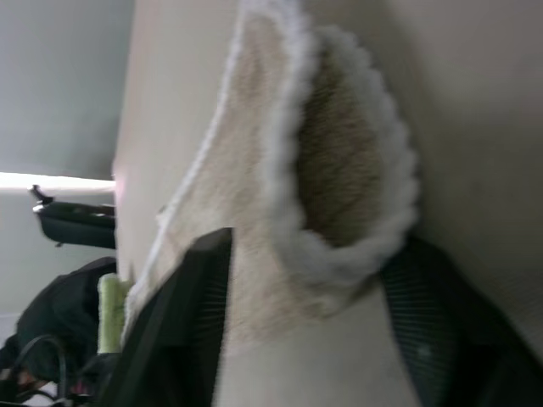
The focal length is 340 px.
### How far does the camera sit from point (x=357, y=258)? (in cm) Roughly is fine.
approximately 8 cm

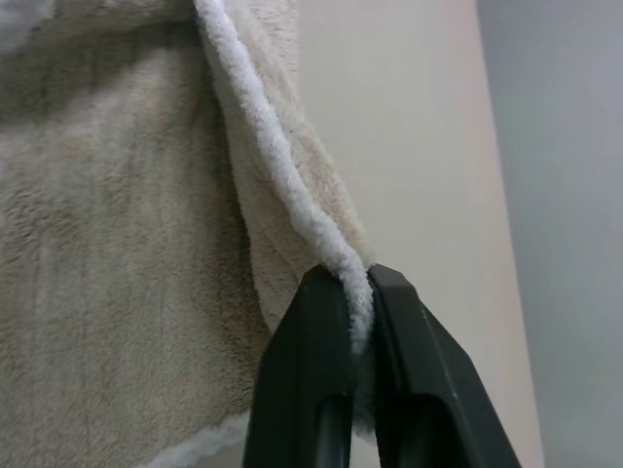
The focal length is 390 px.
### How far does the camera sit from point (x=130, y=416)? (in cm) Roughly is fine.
approximately 10 cm

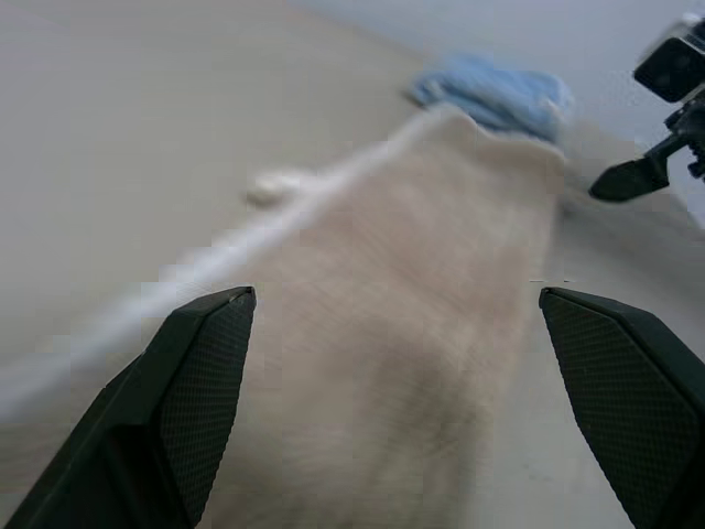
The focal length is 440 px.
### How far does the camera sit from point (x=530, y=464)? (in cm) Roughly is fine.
approximately 14 cm

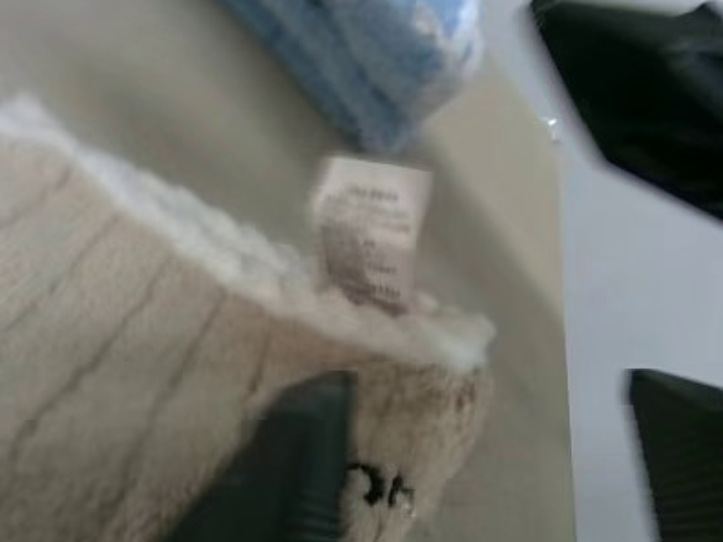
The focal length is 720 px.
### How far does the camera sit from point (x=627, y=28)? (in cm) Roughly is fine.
approximately 11 cm

